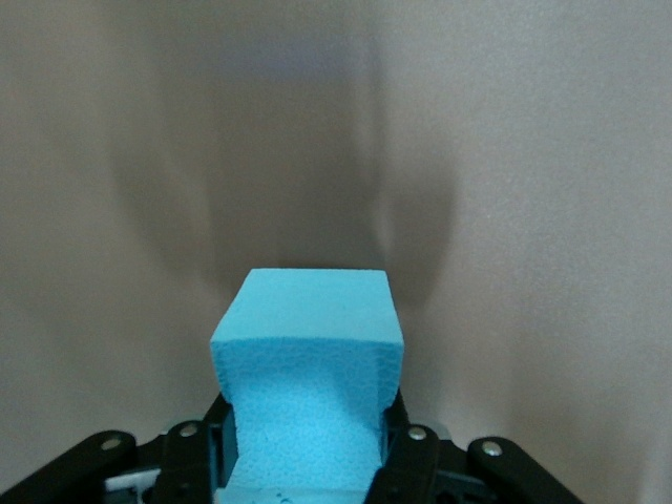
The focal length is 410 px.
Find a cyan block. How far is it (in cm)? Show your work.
Pixel: (307, 343)
Edge pixels: (221, 386), (397, 386)
Size in the image = 397 - 221 = 176 px
Real size ≈ 5.5 cm
Distance = focal length * real size / size in the image = 410 * 5.5 / 176 = 12.8 cm
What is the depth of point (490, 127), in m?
0.150
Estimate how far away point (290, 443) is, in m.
0.133
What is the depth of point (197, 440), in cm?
11.1
